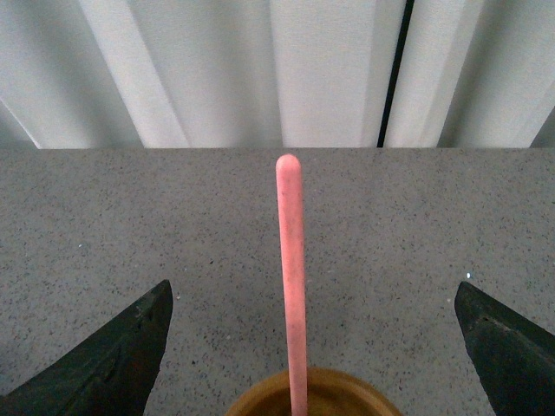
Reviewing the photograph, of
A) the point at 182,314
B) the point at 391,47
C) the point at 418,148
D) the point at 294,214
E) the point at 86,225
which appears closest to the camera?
the point at 294,214

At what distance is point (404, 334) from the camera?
265 millimetres

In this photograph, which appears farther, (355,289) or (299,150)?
(299,150)

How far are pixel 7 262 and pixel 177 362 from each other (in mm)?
220

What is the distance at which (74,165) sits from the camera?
1.440ft

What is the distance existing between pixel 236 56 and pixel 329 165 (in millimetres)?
158

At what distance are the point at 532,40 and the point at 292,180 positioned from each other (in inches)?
14.60

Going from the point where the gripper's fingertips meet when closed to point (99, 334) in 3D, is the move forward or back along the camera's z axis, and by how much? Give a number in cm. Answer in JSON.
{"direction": "back", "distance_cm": 2.6}

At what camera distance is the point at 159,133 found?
441 millimetres

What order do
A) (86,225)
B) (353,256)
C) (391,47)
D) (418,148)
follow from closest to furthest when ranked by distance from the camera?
(353,256) < (391,47) < (86,225) < (418,148)

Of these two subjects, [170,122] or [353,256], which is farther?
[170,122]

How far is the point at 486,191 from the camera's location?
0.36 metres

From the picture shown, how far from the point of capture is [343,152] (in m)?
0.41

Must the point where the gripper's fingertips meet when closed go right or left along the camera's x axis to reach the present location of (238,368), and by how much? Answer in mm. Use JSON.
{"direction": "left", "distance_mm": 37}

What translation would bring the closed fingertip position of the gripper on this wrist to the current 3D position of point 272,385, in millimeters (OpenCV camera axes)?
(-10, 42, 28)

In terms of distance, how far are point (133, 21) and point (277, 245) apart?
10.03 inches

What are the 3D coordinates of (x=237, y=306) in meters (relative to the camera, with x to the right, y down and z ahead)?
(-0.034, 0.079, 0.290)

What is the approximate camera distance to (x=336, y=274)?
0.30 metres

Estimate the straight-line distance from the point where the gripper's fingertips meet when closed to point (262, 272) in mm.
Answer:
214

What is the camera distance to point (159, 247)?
0.34m

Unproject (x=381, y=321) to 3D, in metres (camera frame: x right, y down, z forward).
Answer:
(0.082, 0.087, 0.273)

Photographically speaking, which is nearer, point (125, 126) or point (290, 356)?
point (290, 356)

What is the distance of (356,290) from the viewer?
0.960ft

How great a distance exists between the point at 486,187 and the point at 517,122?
0.295ft

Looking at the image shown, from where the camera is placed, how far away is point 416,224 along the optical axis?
337 mm

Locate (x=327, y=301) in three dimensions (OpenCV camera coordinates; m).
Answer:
(0.041, 0.074, 0.288)

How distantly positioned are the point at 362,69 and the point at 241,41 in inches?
5.12
